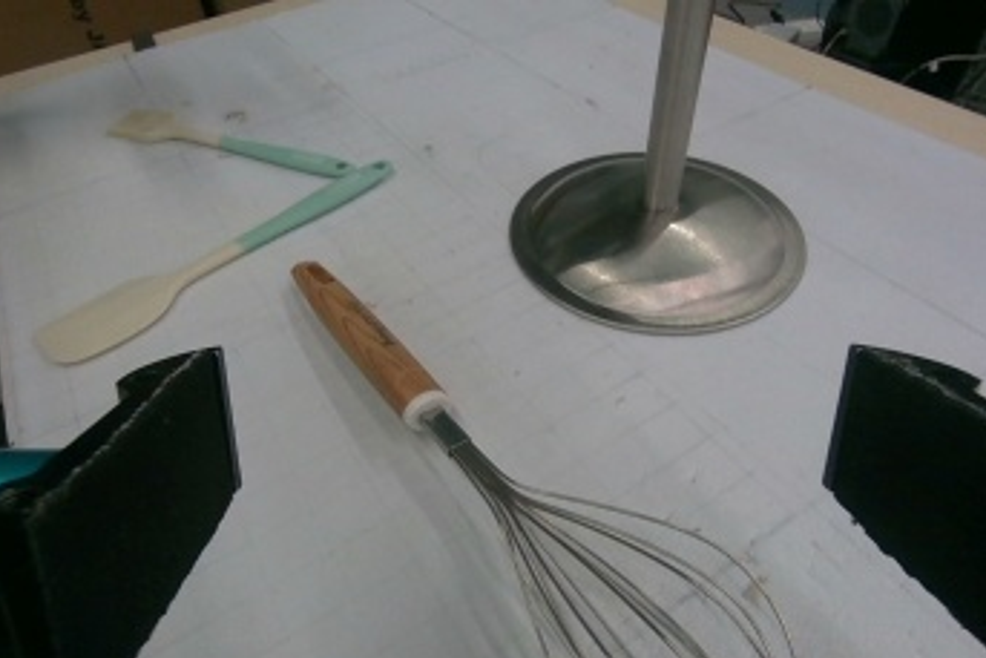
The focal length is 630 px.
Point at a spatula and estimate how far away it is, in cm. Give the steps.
Pixel: (113, 317)
Opposite edges: (43, 355), (393, 168)
Apparent size = sqrt((393 - 43)^2 + (355 - 168)^2) = 397 px
Physical size: about 20.9 cm
Depth = focal length * physical size / apparent size = 630 * 20.9 / 397 = 33.2 cm
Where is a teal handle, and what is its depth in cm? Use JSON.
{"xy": [366, 176], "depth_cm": 37.4}
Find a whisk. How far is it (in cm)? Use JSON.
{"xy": [639, 610], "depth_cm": 19.8}
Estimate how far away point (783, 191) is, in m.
0.34
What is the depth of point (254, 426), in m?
0.26
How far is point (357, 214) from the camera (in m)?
0.36
